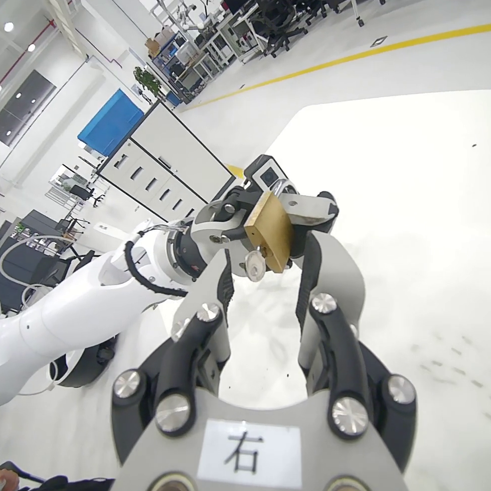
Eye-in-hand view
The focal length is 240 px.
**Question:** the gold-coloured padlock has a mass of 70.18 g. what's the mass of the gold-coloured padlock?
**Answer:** 70.18 g

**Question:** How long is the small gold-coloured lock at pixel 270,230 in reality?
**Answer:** 4.4 centimeters

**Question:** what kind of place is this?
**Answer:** a robotics lab or workshop

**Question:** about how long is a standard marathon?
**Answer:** a marathon is about 42.2 kilometres long.

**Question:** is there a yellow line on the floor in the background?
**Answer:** yes, a yellow line runs across the floor.

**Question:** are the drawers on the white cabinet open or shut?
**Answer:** shut

